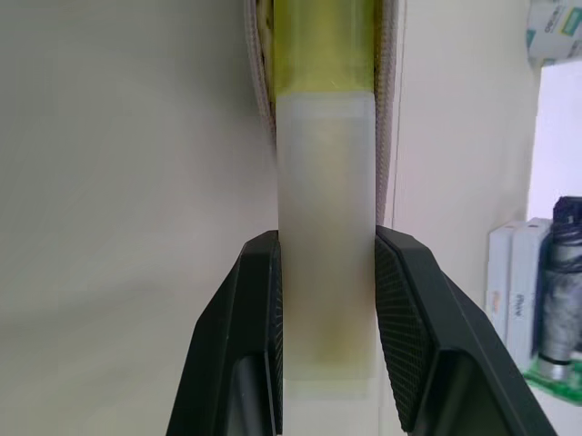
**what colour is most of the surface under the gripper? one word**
White

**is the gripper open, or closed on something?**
It's closed on a pale, translucent object with a yellow upper part.

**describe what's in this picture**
Two black gripper fingers hold a translucent whitish and yellow object above a pale surface, with a white box, a dark-capped tube-like item and other things along the right edge.

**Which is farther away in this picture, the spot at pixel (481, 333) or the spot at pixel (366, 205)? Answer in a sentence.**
Of the spot at pixel (481, 333) and the spot at pixel (366, 205), the one sitting further away is the spot at pixel (366, 205).

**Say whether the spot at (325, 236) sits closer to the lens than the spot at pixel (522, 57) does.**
yep

